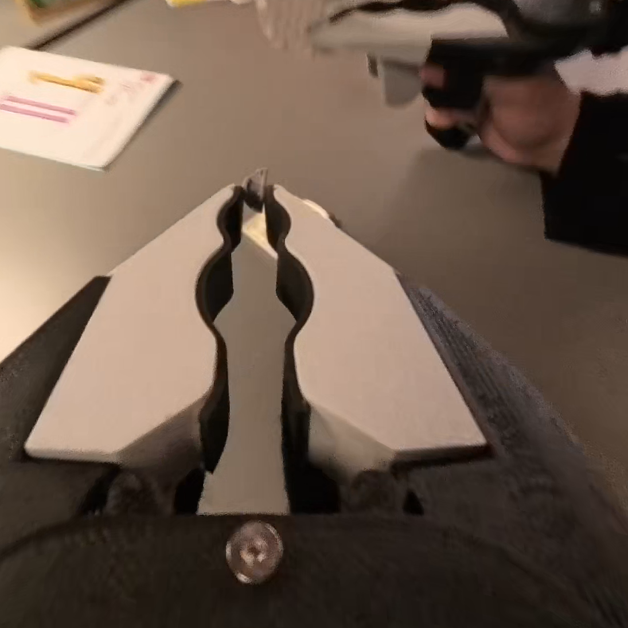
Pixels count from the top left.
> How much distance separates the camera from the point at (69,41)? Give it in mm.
410
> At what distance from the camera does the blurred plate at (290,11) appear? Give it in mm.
220
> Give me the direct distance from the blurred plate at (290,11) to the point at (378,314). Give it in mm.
207
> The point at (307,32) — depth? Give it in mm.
233
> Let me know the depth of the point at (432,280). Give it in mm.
287
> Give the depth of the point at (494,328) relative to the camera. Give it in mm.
274
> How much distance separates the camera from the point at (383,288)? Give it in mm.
96
